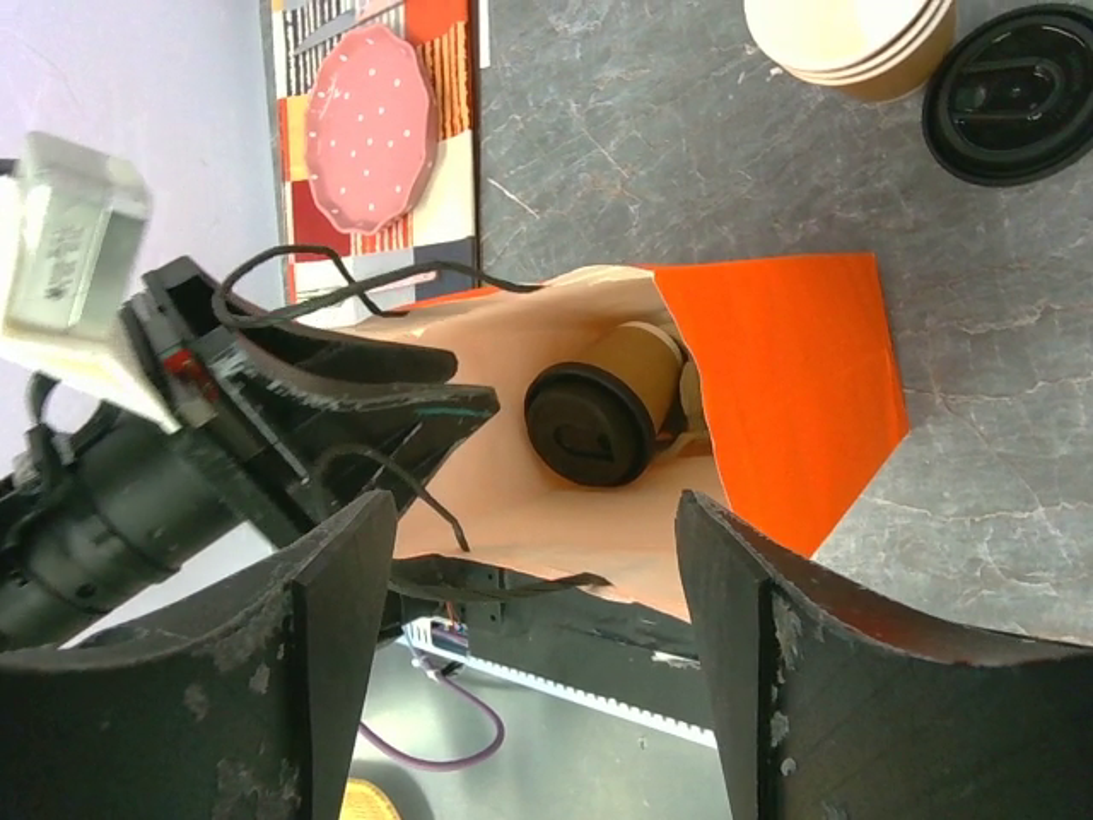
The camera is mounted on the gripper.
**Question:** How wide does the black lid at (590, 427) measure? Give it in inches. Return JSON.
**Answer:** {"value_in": 3.3}

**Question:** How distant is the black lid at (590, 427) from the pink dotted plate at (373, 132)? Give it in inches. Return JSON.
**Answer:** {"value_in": 17.2}

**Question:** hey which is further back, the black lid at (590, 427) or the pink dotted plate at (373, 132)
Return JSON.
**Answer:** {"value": "pink dotted plate"}

